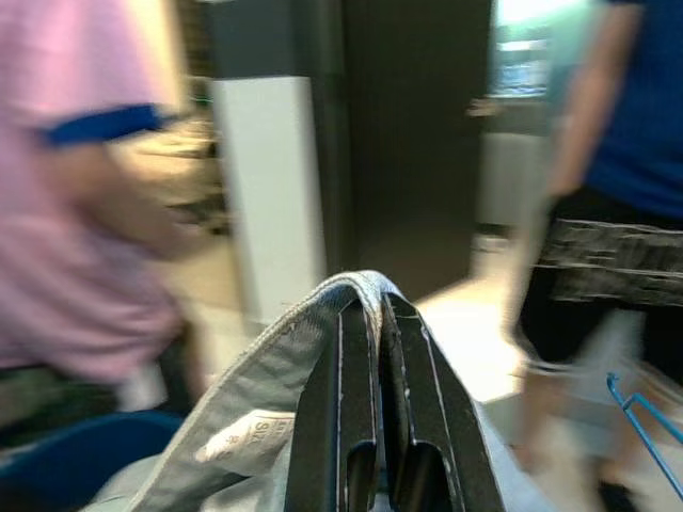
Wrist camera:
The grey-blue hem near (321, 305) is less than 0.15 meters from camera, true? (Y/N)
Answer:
Y
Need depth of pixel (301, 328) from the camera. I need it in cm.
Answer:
10 centimeters.
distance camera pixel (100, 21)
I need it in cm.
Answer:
It's roughly 46 centimeters from the lens.
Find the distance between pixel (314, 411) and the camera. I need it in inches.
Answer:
It's 3 inches away.
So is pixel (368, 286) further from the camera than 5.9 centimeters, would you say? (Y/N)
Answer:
Y
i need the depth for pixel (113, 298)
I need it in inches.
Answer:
About 23 inches.
